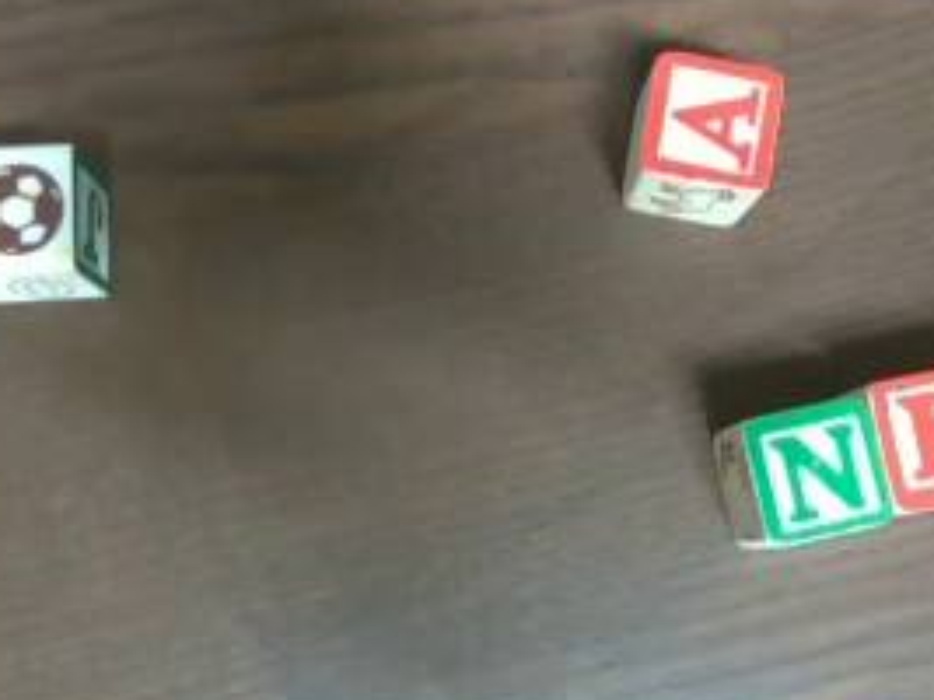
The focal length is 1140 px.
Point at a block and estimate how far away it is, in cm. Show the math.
Location: (708, 117)
Opposite edges: (692, 218), (718, 59)
Apparent span = sqrt((718 - 692)**2 + (218 - 59)**2) = 161 px
Physical span ~ 3.7 cm
Distance = focal length * physical span / apparent span = 1140 * 3.7 / 161 = 26.2 cm
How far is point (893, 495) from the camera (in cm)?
25.2
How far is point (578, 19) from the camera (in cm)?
29.4
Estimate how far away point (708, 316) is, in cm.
28.6
